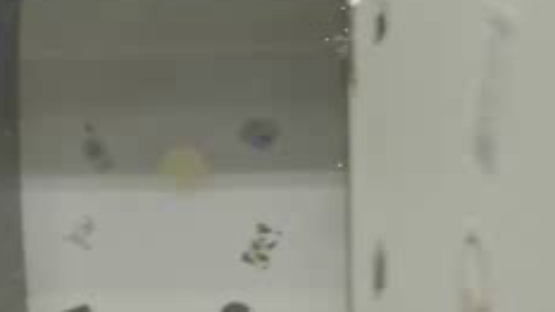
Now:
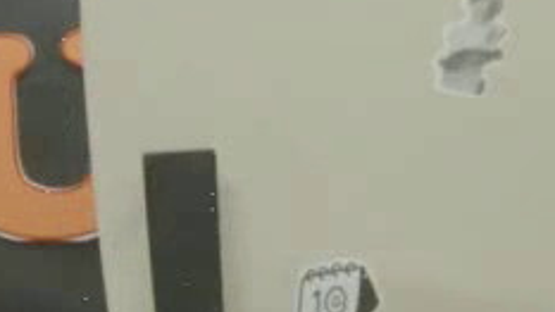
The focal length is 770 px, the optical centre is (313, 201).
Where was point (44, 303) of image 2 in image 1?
out of view
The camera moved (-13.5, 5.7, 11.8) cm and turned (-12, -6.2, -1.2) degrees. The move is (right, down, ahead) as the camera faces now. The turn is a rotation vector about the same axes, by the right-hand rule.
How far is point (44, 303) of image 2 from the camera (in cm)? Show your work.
Match in image 1: out of view, so can't triangulate
Depth ~ 94.7 cm
